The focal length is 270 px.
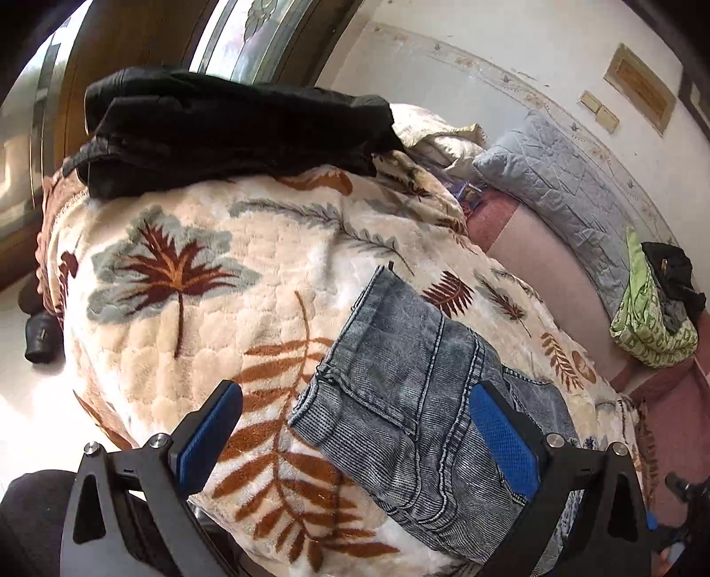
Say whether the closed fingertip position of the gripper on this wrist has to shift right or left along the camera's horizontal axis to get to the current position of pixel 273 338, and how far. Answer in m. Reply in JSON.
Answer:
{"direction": "left", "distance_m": 0.053}

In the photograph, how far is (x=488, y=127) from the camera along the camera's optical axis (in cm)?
72.4

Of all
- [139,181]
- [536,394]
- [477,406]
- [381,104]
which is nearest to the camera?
[477,406]

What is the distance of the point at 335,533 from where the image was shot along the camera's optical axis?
11.3cm

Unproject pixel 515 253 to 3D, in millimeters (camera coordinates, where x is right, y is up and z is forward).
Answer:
(427, 138, 621)

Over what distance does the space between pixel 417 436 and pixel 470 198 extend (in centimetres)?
68.7

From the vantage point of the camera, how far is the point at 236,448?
124mm

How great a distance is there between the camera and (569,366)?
0.395 m

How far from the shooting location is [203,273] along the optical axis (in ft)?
0.592

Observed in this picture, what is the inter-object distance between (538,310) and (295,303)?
57.5 cm

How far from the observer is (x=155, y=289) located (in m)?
0.153

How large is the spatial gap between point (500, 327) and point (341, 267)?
260 millimetres

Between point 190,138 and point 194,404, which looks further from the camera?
point 190,138

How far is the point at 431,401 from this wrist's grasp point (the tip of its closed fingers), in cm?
6.4

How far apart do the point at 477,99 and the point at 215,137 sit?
3.041 ft

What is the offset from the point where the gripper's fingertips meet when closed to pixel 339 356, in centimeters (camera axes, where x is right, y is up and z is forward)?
(-0.8, 0.5, 2.8)

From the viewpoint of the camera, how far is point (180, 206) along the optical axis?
209 mm

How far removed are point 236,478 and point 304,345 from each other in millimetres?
99

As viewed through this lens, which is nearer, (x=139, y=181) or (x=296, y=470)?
(x=296, y=470)

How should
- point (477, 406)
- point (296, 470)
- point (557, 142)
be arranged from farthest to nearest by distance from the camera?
point (557, 142) > point (296, 470) > point (477, 406)

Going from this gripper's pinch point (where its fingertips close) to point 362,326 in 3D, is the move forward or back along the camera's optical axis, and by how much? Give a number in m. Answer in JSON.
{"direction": "forward", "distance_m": 0.053}

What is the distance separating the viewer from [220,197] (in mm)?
252

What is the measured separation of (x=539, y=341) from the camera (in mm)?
416

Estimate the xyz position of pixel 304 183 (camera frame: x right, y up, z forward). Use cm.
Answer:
(-7.1, 17.6, 36.2)

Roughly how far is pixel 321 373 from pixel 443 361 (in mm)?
95

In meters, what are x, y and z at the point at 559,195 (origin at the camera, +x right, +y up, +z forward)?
(0.535, 0.287, 0.514)

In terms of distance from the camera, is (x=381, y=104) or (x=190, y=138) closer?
(x=190, y=138)
